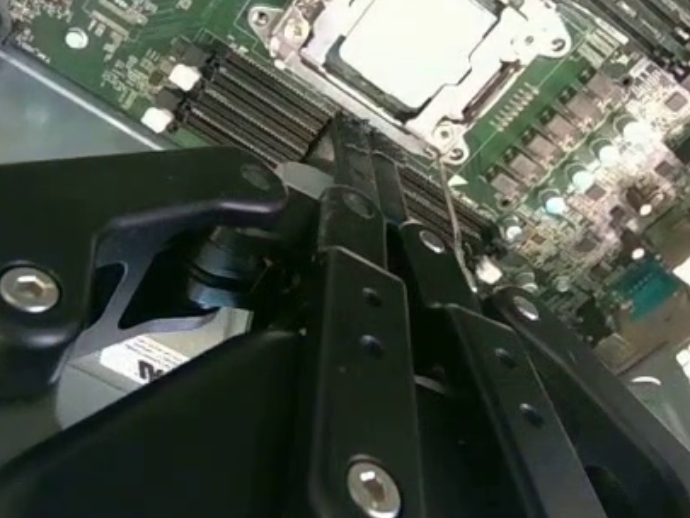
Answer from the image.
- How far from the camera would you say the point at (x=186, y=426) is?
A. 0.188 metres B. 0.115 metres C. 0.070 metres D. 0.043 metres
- C
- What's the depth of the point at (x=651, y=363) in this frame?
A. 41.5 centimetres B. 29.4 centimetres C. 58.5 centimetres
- B
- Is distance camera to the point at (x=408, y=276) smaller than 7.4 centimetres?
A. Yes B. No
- B
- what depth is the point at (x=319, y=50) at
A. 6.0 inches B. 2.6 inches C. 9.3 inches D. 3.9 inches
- C
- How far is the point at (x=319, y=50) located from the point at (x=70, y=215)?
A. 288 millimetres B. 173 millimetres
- B
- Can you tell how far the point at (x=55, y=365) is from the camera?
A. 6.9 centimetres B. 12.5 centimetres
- A
